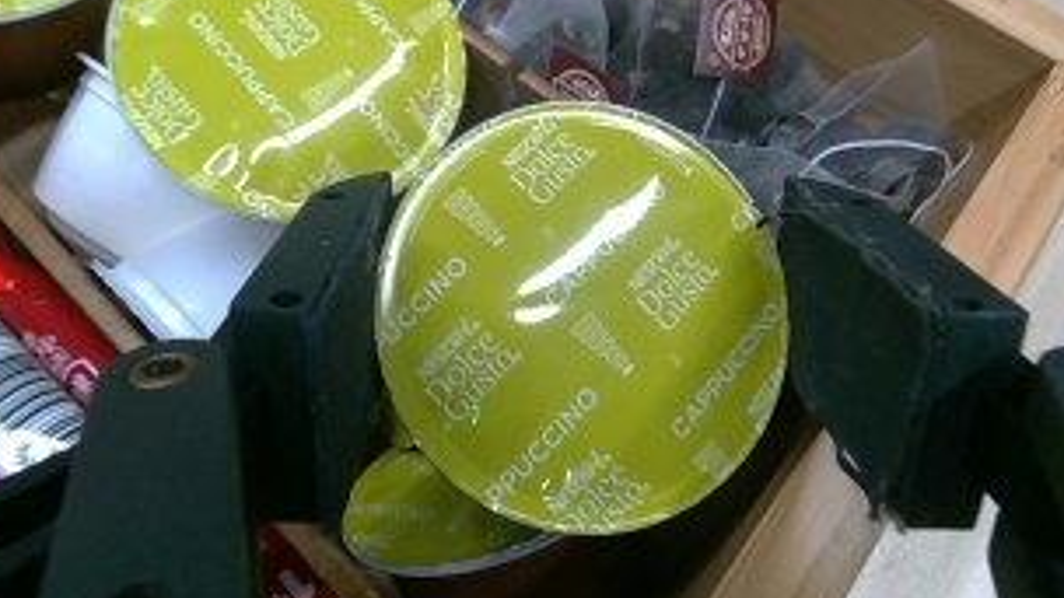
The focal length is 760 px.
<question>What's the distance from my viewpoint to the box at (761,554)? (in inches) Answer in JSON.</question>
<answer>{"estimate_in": 3.5}</answer>
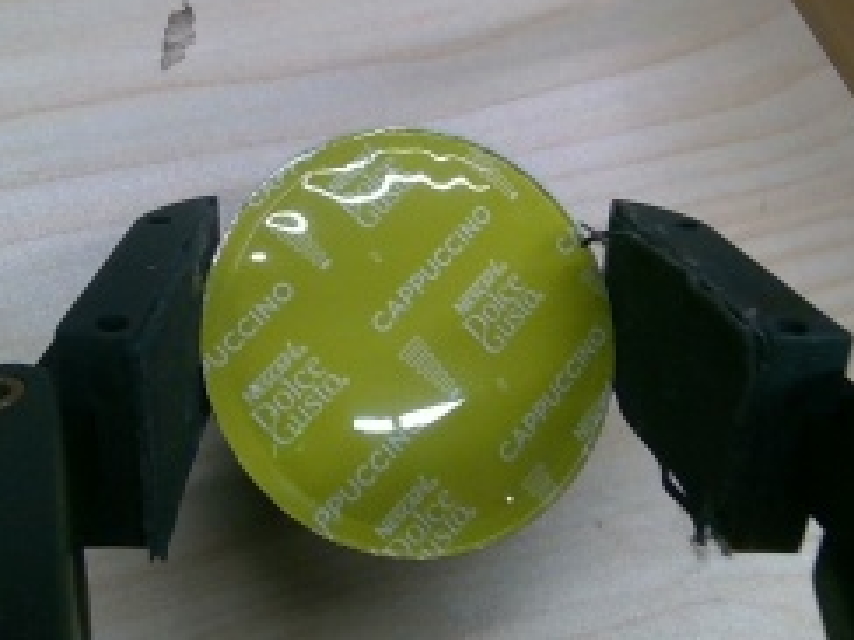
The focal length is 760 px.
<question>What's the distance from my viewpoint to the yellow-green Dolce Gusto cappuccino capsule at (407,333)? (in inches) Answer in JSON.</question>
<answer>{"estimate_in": 3.3}</answer>
